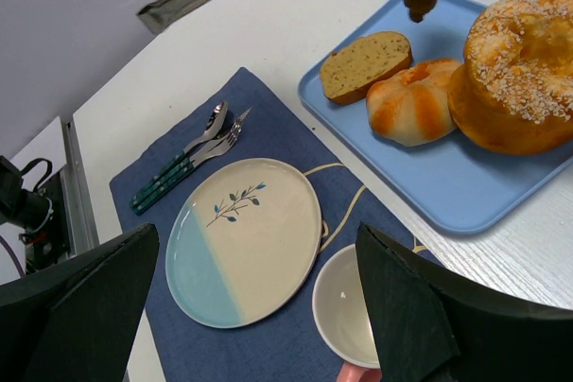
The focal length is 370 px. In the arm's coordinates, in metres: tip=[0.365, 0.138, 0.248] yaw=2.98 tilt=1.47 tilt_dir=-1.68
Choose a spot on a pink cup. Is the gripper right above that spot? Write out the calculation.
Pink cup: pixel (338, 301)
Going straight down, the gripper lands at: (361, 320)
Offset right in the image: about -0.011 m
Offset up in the image: about 0.011 m
Image right, in the arm's axes = (cos(yaw), sin(yaw)) = (cos(2.98), sin(2.98)) = (-0.987, 0.161)
Image up, in the arm's axes = (-sin(yaw), cos(yaw)) = (-0.161, -0.987)
Move = offset right * image right + offset up * image up = -0.011 * (-0.987, 0.161) + 0.011 * (-0.161, -0.987) = (0.009, -0.013) m
Target = tip + move = (0.365, 0.138) + (0.009, -0.013) = (0.374, 0.125) m
Length of the move = sqrt(0.009^2 + (-0.013)^2) = 0.016 m
Lined up (within 0.02 m)? 0.016 < 0.02, so yes
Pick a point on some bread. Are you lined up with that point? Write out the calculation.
Bread: pixel (378, 55)
Going straight down, the gripper lands at: (361, 320)
Offset right in the image: about 0.052 m
Offset up in the image: about 0.309 m
Image right, in the arm's axes = (cos(yaw), sin(yaw)) = (cos(2.98), sin(2.98)) = (-0.987, 0.161)
Image up, in the arm's axes = (-sin(yaw), cos(yaw)) = (-0.161, -0.987)
Move = offset right * image right + offset up * image up = 0.052 * (-0.987, 0.161) + 0.309 * (-0.161, -0.987) = (-0.101, -0.297) m
Target = tip + move = (0.365, 0.138) + (-0.101, -0.297) = (0.264, -0.159) m
Length of the move = sqrt((-0.101)^2 + (-0.297)^2) = 0.314 m
Lined up (within 0.02 m)? 0.314 >= 0.02, so no
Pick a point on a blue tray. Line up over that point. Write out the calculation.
Blue tray: pixel (462, 185)
Going straight down, the gripper lands at: (361, 320)
Offset right in the image: about 0.098 m
Offset up in the image: about 0.125 m
Image right, in the arm's axes = (cos(yaw), sin(yaw)) = (cos(2.98), sin(2.98)) = (-0.987, 0.161)
Image up, in the arm's axes = (-sin(yaw), cos(yaw)) = (-0.161, -0.987)
Move = offset right * image right + offset up * image up = 0.098 * (-0.987, 0.161) + 0.125 * (-0.161, -0.987) = (-0.117, -0.108) m
Target = tip + move = (0.365, 0.138) + (-0.117, -0.108) = (0.248, 0.030) m
Length of the move = sqrt((-0.117)^2 + (-0.108)^2) = 0.159 m
Lined up already (within 0.02 m)? 0.159 >= 0.02, so no
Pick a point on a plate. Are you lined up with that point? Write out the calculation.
Plate: pixel (244, 242)
Going straight down, the gripper lands at: (361, 320)
Offset right in the image: about -0.139 m
Offset up in the image: about 0.115 m
Image right, in the arm's axes = (cos(yaw), sin(yaw)) = (cos(2.98), sin(2.98)) = (-0.987, 0.161)
Image up, in the arm's axes = (-sin(yaw), cos(yaw)) = (-0.161, -0.987)
Move = offset right * image right + offset up * image up = -0.139 * (-0.987, 0.161) + 0.115 * (-0.161, -0.987) = (0.119, -0.136) m
Target = tip + move = (0.365, 0.138) + (0.119, -0.136) = (0.484, 0.002) m
Length of the move = sqrt(0.119^2 + (-0.136)^2) = 0.181 m
Lined up (within 0.02 m)? 0.181 >= 0.02, so no
